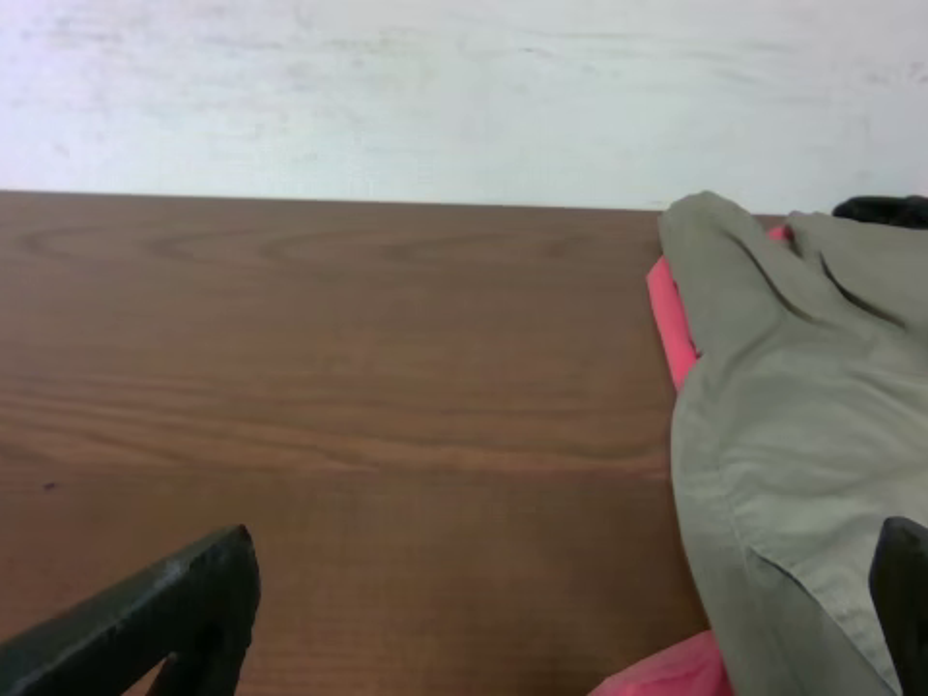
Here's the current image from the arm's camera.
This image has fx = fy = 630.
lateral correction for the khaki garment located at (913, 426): Right.
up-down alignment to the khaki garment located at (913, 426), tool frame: Down by 10.4cm.
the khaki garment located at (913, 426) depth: 32.9cm.
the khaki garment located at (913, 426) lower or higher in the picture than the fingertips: Higher.
